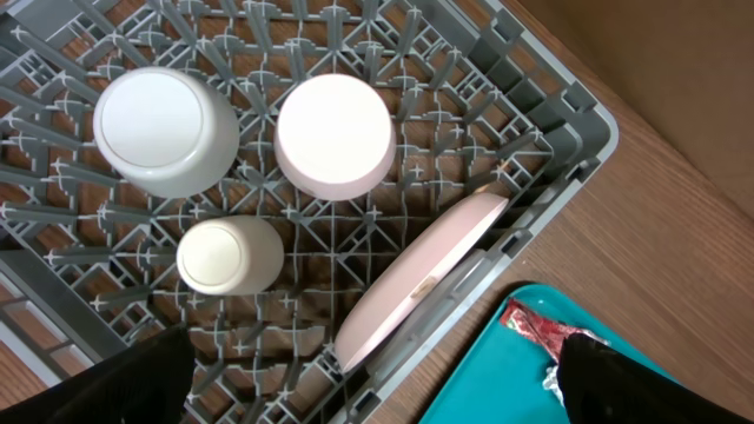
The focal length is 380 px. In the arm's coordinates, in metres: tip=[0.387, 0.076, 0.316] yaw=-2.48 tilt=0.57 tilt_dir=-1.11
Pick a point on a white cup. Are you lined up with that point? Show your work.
White cup: pixel (166, 121)
Spot straight below the gripper: (338, 274)
Gap right in the picture: about -0.147 m
Gap up in the picture: about 0.128 m
Picture right, in the arm's axes = (cos(yaw), sin(yaw)) = (cos(-2.48), sin(-2.48)) = (-0.789, -0.614)
Picture up, in the arm's axes = (-sin(yaw), cos(yaw)) = (0.614, -0.789)
Move = gap right * picture right + gap up * picture up = -0.147 * (-0.789, -0.614) + 0.128 * (0.614, -0.789) = (0.195, -0.011) m
New position = tip + move = (0.387, 0.076) + (0.195, -0.011) = (0.582, 0.065) m
Length of the move = sqrt(0.195^2 + (-0.011)^2) = 0.195 m
Lined up (within 0.02 m)? 0.195 >= 0.02, so no
